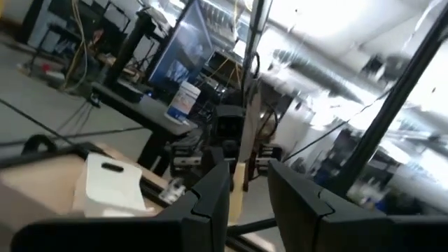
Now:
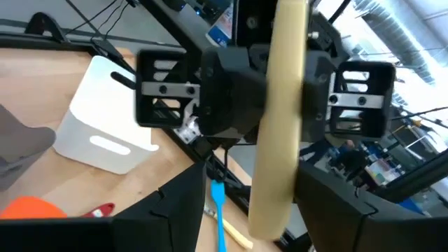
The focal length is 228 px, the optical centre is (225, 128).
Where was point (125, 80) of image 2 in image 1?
[114, 167]
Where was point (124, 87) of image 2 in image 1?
[115, 171]
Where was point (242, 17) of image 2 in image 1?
moved
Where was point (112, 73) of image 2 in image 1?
[103, 164]
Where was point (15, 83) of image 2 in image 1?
[31, 191]
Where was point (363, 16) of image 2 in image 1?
[289, 66]
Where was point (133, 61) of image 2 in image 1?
[111, 152]
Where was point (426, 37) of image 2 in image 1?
[340, 70]
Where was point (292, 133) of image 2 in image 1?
moved
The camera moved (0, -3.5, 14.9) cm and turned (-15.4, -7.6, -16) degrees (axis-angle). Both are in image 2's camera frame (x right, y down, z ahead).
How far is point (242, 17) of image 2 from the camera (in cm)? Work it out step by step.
Match in image 1: it moved, so can't triangulate
Depth by eye ≈ 17.5 cm
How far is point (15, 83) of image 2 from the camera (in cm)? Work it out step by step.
Match in image 1: (31, 191)
Lens distortion: small
Without the rotation = (31, 191) rotated by (15.4, 7.6, 16) degrees = (78, 80)
Disparity in x = 78 − 15 = 63 px
Pixels from centre = 78 − 225 = -147 px
Depth = (focal length × move right − pixels from centre × move ahead) ÷ disparity = (228 × 0 − (-147) × 14.9) ÷ 63 = (0 − (-2190.3)) ÷ 63 = 2190.3 ÷ 63 = 34.8 cm
